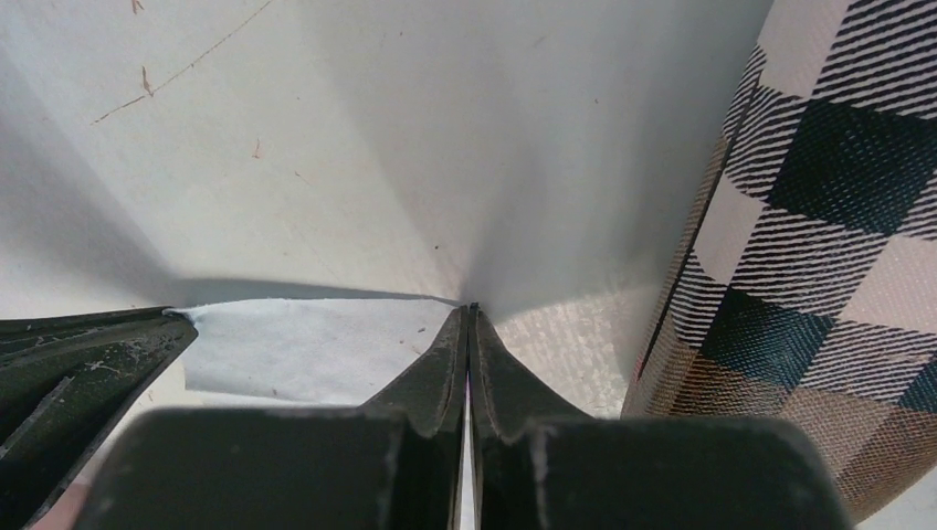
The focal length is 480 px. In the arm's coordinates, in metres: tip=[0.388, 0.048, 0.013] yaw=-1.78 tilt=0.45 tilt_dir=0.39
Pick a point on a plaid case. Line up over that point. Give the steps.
Plaid case: at (791, 334)
Spot straight below the gripper: (469, 314)
Error right in the picture: about 0.071 m
Error up in the picture: about 0.037 m (measured parallel to the ground, though from here the point appears below the landing spot)
Picture right, in the arm's axes = (cos(yaw), sin(yaw)) = (cos(-1.78), sin(-1.78)) = (-0.208, -0.978)
Picture up, in the arm's axes = (-sin(yaw), cos(yaw)) = (0.978, -0.208)
Move = error right * picture right + error up * picture up = 0.071 * (-0.208, -0.978) + 0.037 * (0.978, -0.208) = (0.021, -0.077) m
Goal = tip + move = (0.388, 0.048) + (0.021, -0.077) = (0.409, -0.029) m
Length of the move = sqrt(0.021^2 + (-0.077)^2) = 0.080 m
Lined up before the move (within 0.02 m)? 0.080 >= 0.02, so no
